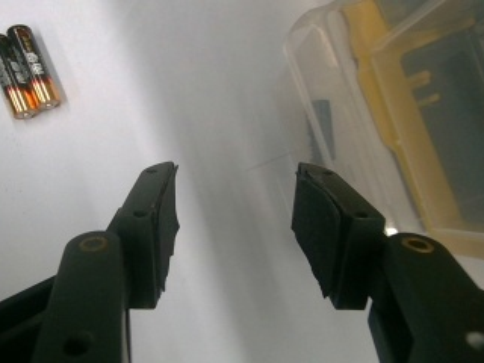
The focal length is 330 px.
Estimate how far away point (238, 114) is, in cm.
21.3
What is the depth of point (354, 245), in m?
0.07
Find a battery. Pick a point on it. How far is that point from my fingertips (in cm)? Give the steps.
Where the fingertips would meet: at (235, 200), depth: about 11.2 cm
Battery: at (20, 34), depth: about 18.9 cm
Forward = object depth - fingertip depth = 18.9 - 11.2 = 7.7 cm
Right of the fingertips: about -11.8 cm
Down from the fingertips: about -9.2 cm
Distance = sqrt(forward^2 + right^2 + down^2) = sqrt(7.7^2 + (-11.8)^2 + (-9.2)^2) = 16.8 cm
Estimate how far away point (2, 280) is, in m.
0.19
